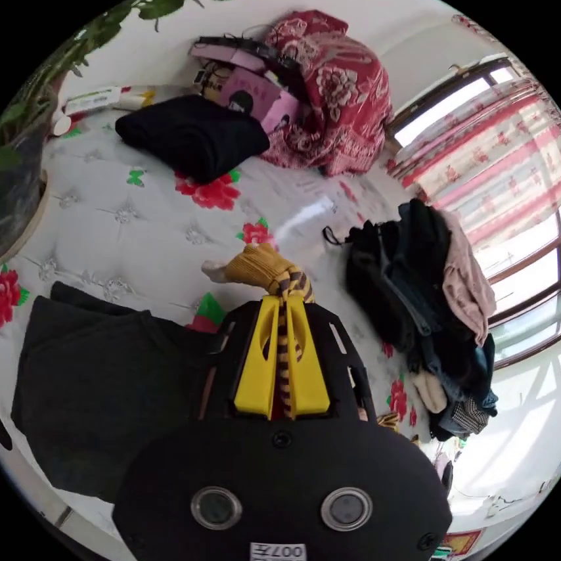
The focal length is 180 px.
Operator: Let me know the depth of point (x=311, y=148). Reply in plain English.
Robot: It's roughly 633 mm from the lens.
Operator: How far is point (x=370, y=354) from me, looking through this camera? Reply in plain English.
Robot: About 474 mm.
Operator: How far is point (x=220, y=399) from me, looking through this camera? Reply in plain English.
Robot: The depth is 59 mm.
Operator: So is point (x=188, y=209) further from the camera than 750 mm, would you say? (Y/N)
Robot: N
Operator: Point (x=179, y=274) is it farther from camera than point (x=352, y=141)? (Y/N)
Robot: N
